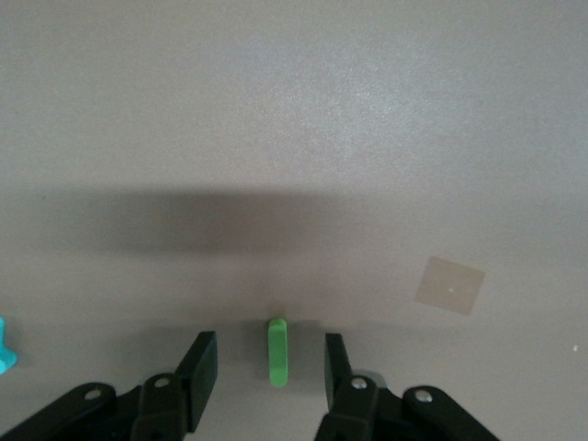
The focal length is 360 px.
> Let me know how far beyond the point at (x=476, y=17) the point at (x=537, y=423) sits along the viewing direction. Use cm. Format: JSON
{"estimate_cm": 3.2}
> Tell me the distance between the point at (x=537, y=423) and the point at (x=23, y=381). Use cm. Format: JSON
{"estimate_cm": 26.9}
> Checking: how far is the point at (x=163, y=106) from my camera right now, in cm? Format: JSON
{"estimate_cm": 16.0}
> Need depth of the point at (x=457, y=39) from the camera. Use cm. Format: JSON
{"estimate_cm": 15.8}
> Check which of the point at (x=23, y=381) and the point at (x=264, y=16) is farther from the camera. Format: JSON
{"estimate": "point at (x=23, y=381)"}
